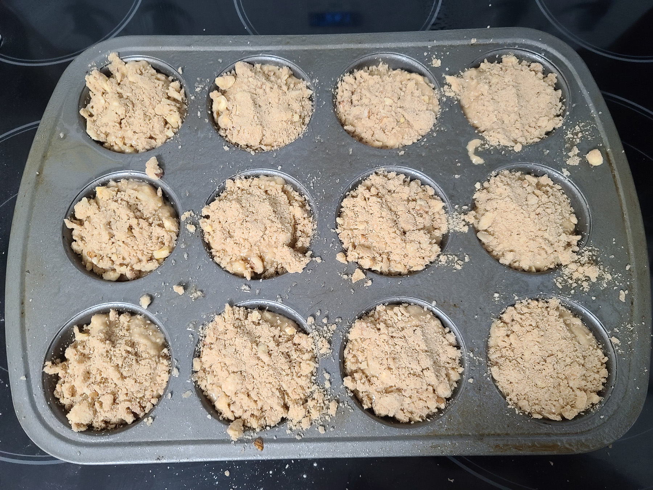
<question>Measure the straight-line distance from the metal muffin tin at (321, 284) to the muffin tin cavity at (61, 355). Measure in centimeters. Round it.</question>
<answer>16 cm</answer>
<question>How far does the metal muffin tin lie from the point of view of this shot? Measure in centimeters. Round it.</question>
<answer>29 cm</answer>
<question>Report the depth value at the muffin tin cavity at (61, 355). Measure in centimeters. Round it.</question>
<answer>29 cm</answer>
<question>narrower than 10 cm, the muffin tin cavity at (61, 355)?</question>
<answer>Yep</answer>
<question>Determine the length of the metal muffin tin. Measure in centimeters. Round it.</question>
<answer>37 cm</answer>
